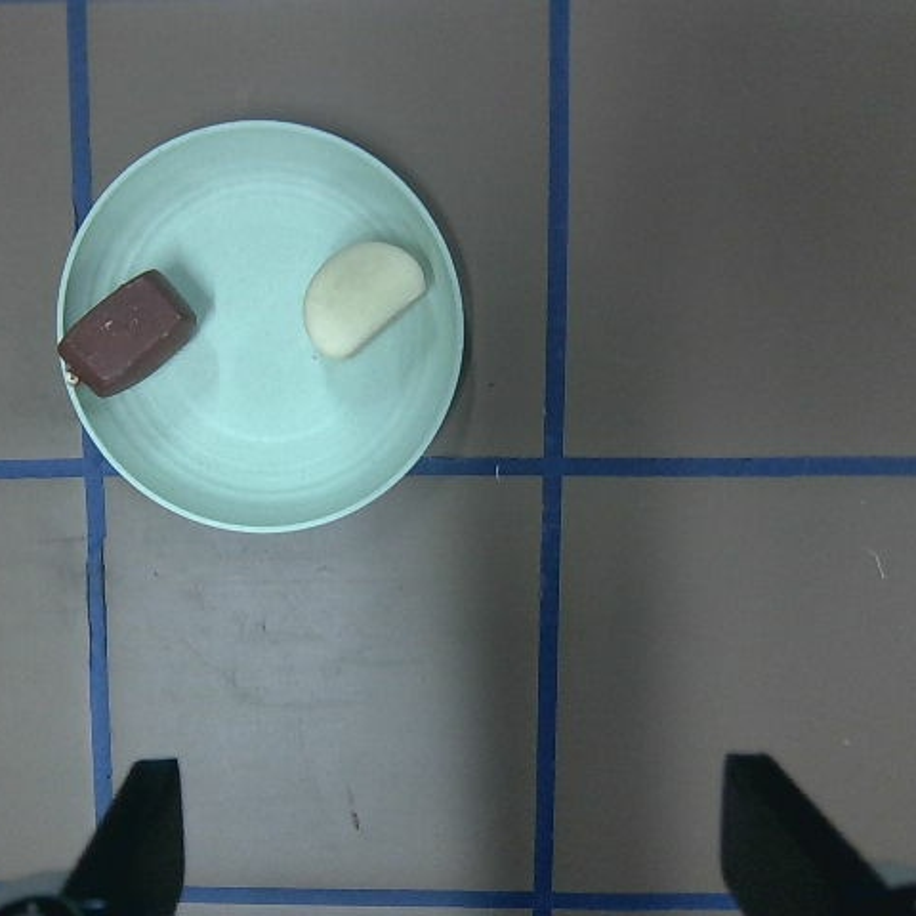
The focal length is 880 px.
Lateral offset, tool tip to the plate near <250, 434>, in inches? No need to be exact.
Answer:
left by 3
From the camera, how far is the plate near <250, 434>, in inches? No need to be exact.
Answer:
18
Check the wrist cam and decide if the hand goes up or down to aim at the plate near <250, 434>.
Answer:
up
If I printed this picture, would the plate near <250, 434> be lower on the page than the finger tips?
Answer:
no
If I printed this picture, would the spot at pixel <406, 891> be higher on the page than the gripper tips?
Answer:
no
